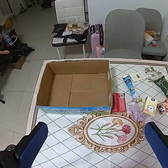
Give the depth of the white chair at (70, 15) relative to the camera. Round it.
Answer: 137 cm.
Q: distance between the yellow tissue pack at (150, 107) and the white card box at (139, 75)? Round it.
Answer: 22 cm.
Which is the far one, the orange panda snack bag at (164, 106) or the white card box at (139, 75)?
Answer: The white card box.
